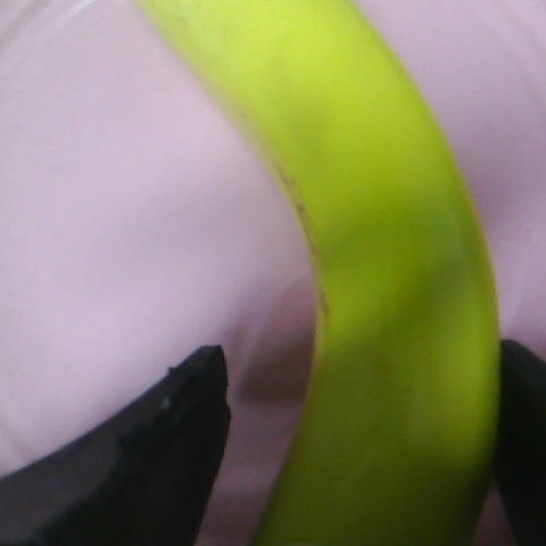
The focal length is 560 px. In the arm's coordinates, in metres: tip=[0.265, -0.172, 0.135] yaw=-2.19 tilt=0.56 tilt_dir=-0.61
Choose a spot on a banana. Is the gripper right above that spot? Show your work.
Banana: pixel (388, 466)
Where the gripper would land: (352, 409)
Offset right in the picture: about 0.006 m
Offset up in the picture: about -0.008 m
Picture right, in the arm's axes = (cos(yaw), sin(yaw)) = (cos(-2.19), sin(-2.19)) = (-0.580, -0.814)
Picture up, in the arm's axes = (-sin(yaw), cos(yaw)) = (0.814, -0.580)
Move = offset right * picture right + offset up * picture up = 0.006 * (-0.580, -0.814) + (-0.008) * (0.814, -0.580) = (-0.010, 0.000) m
New position = tip + move = (0.265, -0.172) + (-0.010, 0.000) = (0.255, -0.172) m
Length of the move = sqrt((-0.010)^2 + 0.000^2) = 0.010 m
Lined up (within 0.02 m)? 0.010 < 0.02, so yes
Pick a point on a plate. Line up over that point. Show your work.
Plate: pixel (147, 241)
Where the gripper would land: (352, 409)
Offset right in the picture: about -0.053 m
Offset up in the picture: about 0.037 m
Picture right, in the arm's axes = (cos(yaw), sin(yaw)) = (cos(-2.19), sin(-2.19)) = (-0.580, -0.814)
Picture up, in the arm's axes = (-sin(yaw), cos(yaw)) = (0.814, -0.580)
Move = offset right * picture right + offset up * picture up = -0.053 * (-0.580, -0.814) + 0.037 * (0.814, -0.580) = (0.061, 0.022) m
New position = tip + move = (0.265, -0.172) + (0.061, 0.022) = (0.326, -0.150) m
Length of the move = sqrt(0.061^2 + 0.022^2) = 0.065 m
Lined up already (within 0.02 m)? 0.065 >= 0.02, so no
